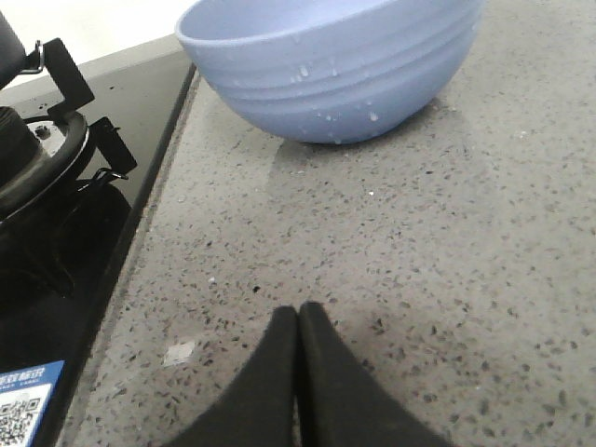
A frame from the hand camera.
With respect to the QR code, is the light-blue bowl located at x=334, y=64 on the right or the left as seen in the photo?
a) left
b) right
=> b
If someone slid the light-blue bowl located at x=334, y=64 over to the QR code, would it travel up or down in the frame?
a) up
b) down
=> b
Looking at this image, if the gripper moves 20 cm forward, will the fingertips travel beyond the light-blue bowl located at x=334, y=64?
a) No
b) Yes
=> b
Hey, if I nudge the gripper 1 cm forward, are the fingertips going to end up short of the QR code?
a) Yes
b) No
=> a
